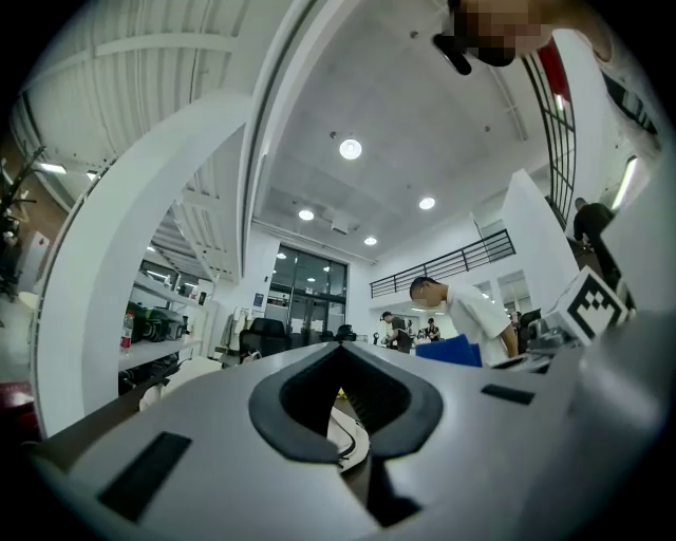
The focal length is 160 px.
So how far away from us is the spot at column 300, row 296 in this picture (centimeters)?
Looks like 639.3 cm.

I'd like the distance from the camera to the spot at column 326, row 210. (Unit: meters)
Around 6.192 m.

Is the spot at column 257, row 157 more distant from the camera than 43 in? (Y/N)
Y.

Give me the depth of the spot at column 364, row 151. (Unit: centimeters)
That's 426.1 cm.

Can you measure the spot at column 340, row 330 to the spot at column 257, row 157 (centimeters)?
The distance is about 256.1 cm.

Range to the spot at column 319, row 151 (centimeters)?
Maybe 435.0 cm.

